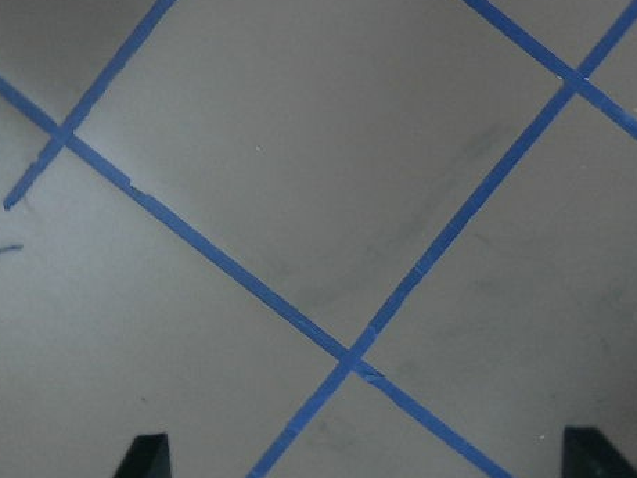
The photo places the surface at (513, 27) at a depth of 412 millimeters.
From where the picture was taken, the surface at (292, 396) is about 443 millimeters away.
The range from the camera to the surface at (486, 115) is 419 millimeters.
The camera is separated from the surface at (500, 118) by 419 millimeters.
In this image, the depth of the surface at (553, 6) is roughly 410 millimeters.
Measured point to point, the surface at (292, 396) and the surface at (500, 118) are 234 millimeters apart.
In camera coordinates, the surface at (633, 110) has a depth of 415 millimeters.
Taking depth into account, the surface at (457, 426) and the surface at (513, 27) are 270 millimeters apart.
